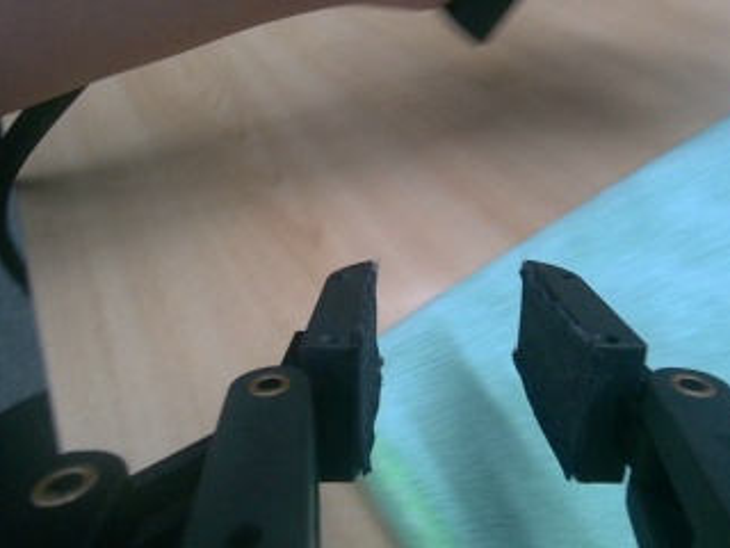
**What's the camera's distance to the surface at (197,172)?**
The camera is 231 mm from the surface at (197,172).

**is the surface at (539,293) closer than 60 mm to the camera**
no

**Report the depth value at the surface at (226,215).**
It's about 209 mm away.

